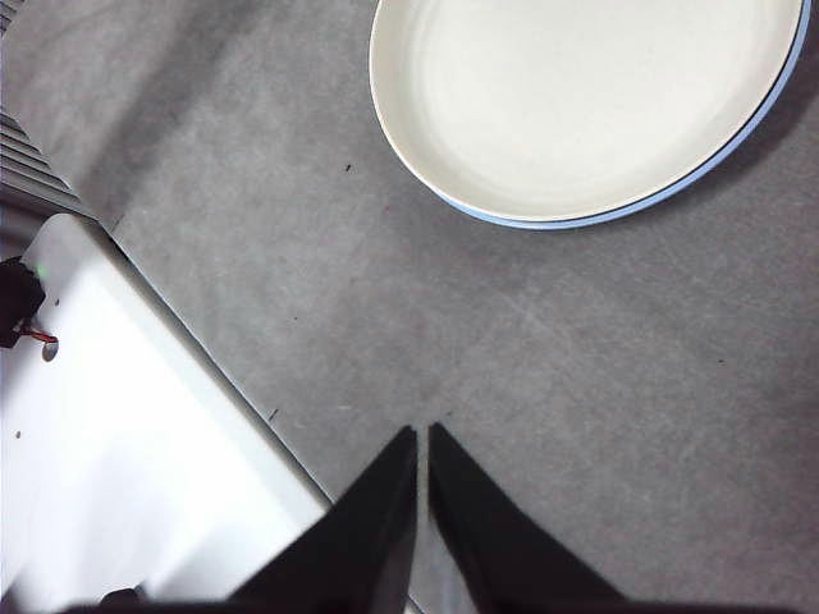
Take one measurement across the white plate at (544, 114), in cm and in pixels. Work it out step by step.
Physical span ≈ 18.5 cm
Opposite edges: (378, 113), (764, 113)
Span in the image = 764 − 378 = 386 px
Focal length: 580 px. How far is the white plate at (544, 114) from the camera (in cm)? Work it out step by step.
Distance from the camera = focal length × physical span ÷ span in the image = 580 × 18.5 ÷ 386 = 27.8 cm
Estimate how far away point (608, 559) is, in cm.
25.0
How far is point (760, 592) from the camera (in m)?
0.224
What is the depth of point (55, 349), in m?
0.446
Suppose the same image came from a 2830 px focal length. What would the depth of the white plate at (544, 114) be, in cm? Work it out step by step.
Distance from the camera = focal length × physical span ÷ span in the image = 2830 × 18.5 ÷ 386 = 135.6 cm
